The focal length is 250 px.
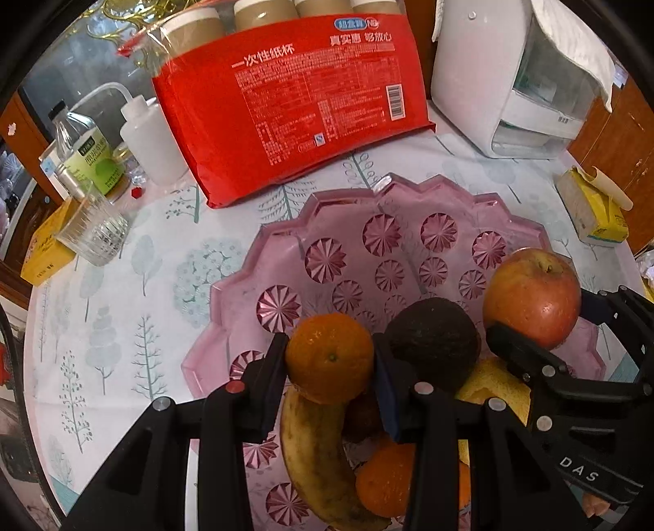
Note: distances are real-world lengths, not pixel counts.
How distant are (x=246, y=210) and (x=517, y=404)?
27.4 centimetres

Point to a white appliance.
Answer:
(503, 82)

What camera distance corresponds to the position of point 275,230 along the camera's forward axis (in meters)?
0.142

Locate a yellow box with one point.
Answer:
(44, 253)

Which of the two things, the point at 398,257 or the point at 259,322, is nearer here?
the point at 259,322

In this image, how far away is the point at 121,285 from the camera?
8.40 inches

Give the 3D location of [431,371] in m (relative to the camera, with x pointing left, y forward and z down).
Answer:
(-0.052, 0.110, 0.046)

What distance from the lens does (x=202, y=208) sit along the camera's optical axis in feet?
0.808

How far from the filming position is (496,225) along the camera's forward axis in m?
0.151

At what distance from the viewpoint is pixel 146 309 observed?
0.200m

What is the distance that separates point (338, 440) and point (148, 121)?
344 millimetres

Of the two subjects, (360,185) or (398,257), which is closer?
(398,257)

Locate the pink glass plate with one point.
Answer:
(368, 229)

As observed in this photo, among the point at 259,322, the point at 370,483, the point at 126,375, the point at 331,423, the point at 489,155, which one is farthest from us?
the point at 489,155

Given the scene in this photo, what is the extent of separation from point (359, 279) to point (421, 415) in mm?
114

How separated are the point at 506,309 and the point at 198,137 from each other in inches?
9.96

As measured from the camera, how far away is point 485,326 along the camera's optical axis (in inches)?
4.98

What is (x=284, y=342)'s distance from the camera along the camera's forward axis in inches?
4.21

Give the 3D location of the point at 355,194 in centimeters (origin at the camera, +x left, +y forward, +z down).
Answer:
(-1.9, 15.5, -5.3)

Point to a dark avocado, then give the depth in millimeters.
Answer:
[435,343], 111 millimeters

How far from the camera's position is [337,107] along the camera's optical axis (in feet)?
0.647

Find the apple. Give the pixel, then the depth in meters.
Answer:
(531,298), 0.100 meters

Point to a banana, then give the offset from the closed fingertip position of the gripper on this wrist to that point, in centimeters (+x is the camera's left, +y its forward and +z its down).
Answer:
(314, 449), offset (0.5, -2.8, 5.1)
